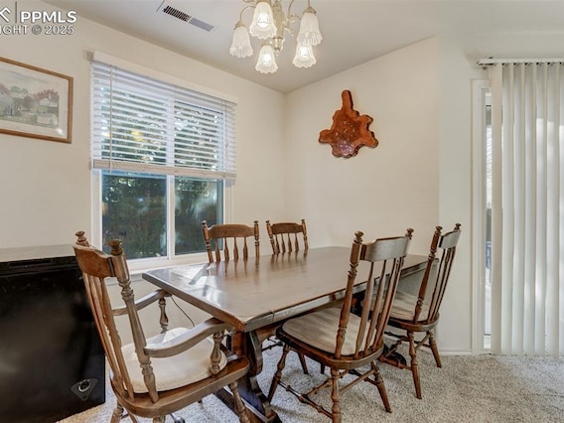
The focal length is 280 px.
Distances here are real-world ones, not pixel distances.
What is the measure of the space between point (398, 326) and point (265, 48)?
6.13ft

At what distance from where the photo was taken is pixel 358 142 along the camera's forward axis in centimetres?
272

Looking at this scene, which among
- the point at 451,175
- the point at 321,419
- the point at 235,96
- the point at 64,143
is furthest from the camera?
the point at 235,96

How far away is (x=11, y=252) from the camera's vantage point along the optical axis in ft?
4.80

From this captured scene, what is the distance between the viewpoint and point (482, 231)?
228 centimetres

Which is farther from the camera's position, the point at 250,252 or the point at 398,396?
the point at 250,252

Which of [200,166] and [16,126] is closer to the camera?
[16,126]

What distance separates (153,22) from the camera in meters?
2.02

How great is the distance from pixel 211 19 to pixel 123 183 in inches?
55.0

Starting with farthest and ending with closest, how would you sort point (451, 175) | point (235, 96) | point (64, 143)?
point (235, 96) → point (451, 175) → point (64, 143)

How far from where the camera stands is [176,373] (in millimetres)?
1116

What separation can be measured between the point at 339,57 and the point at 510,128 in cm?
148

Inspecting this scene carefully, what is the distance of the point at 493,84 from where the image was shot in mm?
2231

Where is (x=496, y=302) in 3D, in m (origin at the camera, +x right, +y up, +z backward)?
(1.63, -0.69, -2.24)

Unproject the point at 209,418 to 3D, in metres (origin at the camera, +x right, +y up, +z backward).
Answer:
(-0.40, -1.12, -1.52)

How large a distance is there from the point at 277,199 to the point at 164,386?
2.47 m

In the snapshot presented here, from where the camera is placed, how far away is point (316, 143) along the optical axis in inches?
122

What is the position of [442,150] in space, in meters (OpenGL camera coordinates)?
(1.25, 0.48, -2.28)

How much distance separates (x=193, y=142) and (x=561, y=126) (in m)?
2.90

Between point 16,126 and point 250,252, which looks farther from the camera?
point 250,252

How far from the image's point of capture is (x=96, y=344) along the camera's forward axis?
1539mm

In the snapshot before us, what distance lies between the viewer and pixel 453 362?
214 cm

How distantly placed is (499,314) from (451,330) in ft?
1.20
